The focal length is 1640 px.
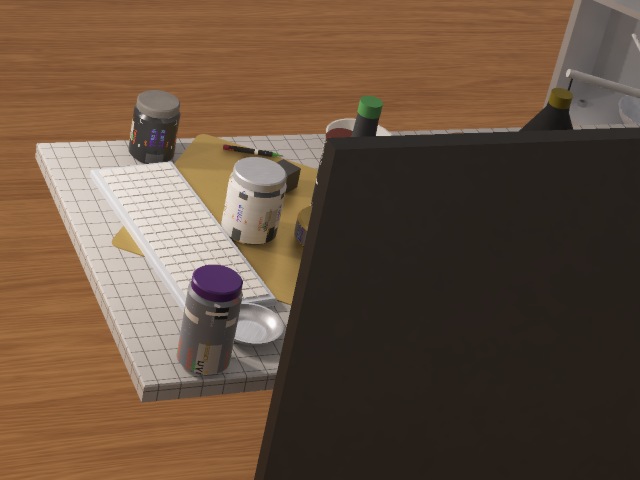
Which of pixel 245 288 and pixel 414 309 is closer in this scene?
pixel 414 309

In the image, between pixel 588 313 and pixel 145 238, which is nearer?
pixel 588 313

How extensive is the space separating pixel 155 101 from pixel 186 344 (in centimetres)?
51.7

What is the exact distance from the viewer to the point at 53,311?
3517 mm

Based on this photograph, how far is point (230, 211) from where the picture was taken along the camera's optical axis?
2300 mm

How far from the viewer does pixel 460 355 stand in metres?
1.630

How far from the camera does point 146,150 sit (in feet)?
7.989

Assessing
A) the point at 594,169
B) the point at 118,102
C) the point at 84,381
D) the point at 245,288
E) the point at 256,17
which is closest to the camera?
the point at 594,169

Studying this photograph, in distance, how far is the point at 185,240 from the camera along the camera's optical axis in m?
2.271

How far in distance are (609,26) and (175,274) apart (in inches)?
64.73

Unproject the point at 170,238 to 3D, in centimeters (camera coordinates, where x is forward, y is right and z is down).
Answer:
(226.8, -20.7, -0.2)

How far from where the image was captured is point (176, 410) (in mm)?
3317

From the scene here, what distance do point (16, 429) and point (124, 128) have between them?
1232mm

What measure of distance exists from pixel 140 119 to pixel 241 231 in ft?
0.832

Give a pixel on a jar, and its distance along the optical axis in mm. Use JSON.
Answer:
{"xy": [210, 319], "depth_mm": 2001}

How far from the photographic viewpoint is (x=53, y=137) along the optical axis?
13.509ft

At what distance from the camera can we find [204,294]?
1988 mm

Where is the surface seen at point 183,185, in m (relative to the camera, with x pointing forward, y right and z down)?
(2.390, -0.199, -0.080)
